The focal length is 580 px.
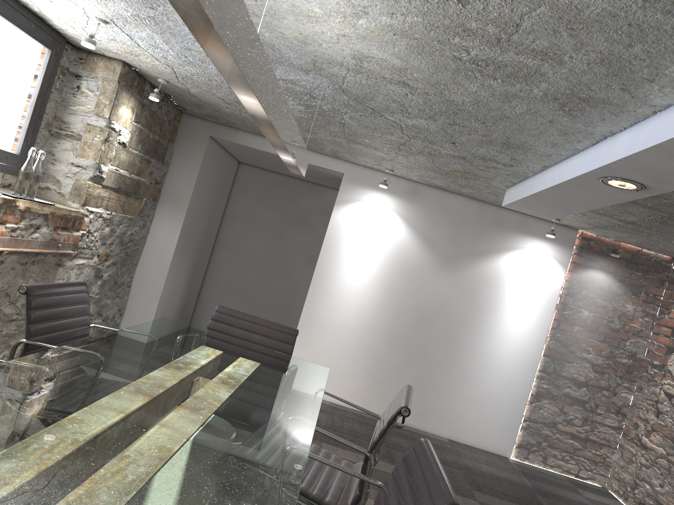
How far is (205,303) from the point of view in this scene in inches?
265

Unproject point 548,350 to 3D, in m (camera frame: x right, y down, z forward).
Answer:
(1.85, 0.86, 5.11)

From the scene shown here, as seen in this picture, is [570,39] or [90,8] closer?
[570,39]

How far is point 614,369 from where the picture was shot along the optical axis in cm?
385

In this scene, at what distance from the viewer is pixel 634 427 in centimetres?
340

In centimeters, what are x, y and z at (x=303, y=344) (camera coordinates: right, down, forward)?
(-30, 84, 532)

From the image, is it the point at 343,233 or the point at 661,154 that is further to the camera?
the point at 343,233

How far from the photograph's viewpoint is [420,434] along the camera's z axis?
511 cm

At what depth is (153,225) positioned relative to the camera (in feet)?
17.7

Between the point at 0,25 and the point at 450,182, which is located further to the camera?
the point at 450,182

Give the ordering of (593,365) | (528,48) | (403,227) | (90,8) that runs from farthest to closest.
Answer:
(403,227)
(593,365)
(90,8)
(528,48)

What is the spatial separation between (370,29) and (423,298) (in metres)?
3.37

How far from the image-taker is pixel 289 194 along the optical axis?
6.73 m

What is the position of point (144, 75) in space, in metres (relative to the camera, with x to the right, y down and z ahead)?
(-1.42, -1.31, 4.31)

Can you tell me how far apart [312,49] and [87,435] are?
194 cm

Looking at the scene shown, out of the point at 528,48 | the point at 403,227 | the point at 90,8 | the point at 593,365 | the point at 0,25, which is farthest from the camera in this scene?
the point at 403,227

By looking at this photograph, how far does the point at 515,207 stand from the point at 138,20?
2816mm

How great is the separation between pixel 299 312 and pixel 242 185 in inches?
63.4

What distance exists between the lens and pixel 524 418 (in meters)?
5.18

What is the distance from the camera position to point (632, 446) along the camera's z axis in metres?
3.36

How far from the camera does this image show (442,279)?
530 centimetres

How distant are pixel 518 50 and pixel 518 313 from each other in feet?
11.8

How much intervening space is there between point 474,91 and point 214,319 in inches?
69.4
